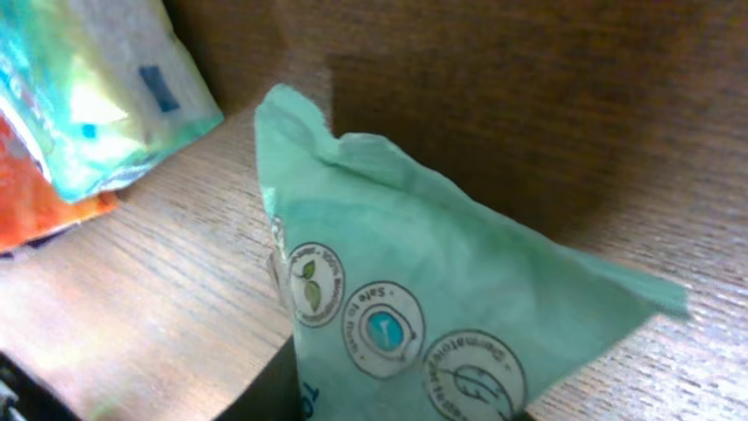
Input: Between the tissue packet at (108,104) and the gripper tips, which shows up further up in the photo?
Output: the tissue packet at (108,104)
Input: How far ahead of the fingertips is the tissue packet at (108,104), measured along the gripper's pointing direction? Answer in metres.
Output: 0.023
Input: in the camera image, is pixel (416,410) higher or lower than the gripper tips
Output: lower
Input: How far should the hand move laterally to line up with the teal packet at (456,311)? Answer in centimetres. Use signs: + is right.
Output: 1.4
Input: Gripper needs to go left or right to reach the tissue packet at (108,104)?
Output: left
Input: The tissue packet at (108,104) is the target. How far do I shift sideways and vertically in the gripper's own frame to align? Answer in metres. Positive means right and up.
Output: (-0.065, 0.056)
